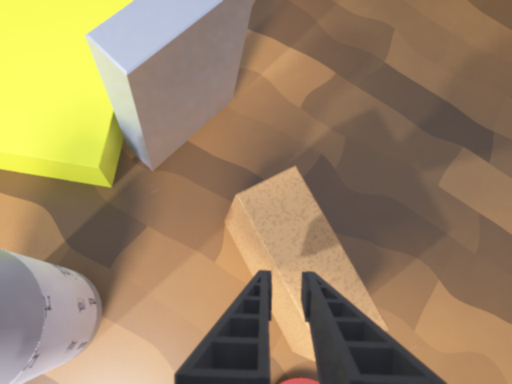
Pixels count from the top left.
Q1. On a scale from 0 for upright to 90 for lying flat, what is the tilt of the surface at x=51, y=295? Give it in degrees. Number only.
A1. 0

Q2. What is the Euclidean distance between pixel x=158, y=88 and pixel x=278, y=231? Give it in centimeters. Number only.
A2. 8.4

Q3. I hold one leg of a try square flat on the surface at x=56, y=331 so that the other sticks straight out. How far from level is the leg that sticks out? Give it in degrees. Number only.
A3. 0

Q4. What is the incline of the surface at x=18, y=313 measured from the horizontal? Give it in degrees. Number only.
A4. 68

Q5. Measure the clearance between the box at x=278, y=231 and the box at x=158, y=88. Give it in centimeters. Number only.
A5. 5.5

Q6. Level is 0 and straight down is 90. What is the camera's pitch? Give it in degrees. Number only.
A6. 72

